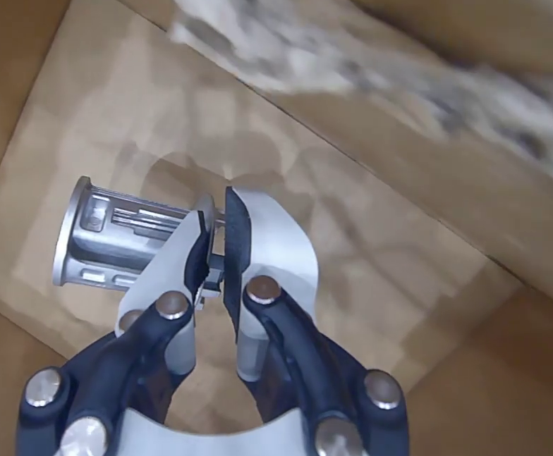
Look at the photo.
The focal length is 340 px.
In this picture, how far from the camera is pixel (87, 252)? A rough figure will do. The depth is 13 centimetres.
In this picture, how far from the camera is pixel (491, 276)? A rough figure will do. The depth is 22 centimetres.
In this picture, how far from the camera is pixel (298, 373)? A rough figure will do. The depth is 8 centimetres.
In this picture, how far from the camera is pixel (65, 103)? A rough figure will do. The depth is 18 centimetres.
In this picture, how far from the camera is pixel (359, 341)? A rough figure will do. The depth is 23 centimetres.
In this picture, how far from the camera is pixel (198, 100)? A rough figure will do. The depth is 18 centimetres.
